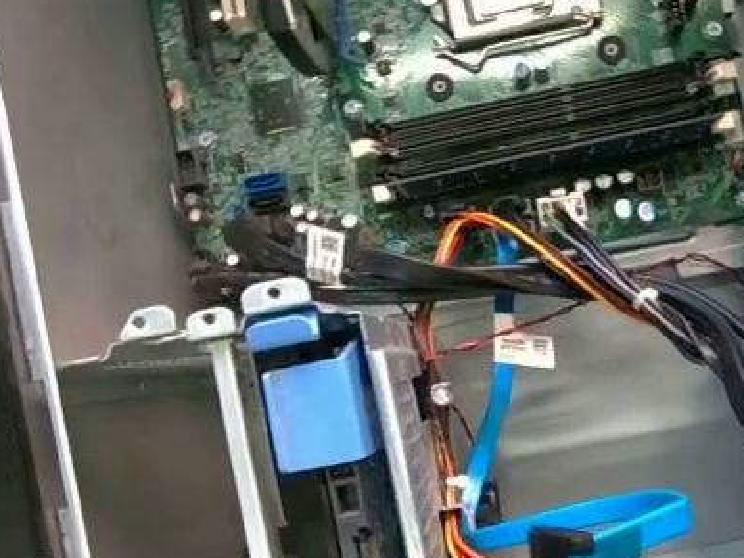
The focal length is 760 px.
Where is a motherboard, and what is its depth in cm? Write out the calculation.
Location: (390, 64)
Edge pixels: (164, 79), (734, 62)
Size in pixels = sqrt((734 - 164)**2 + (79 - 62)**2) = 570 px
Physical size ~ 24.3 cm
Distance from the camera = focal length * physical size / size in pixels = 760 * 24.3 / 570 = 32.4 cm
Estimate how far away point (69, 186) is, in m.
0.251
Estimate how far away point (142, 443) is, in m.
0.268
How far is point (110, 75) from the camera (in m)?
0.292
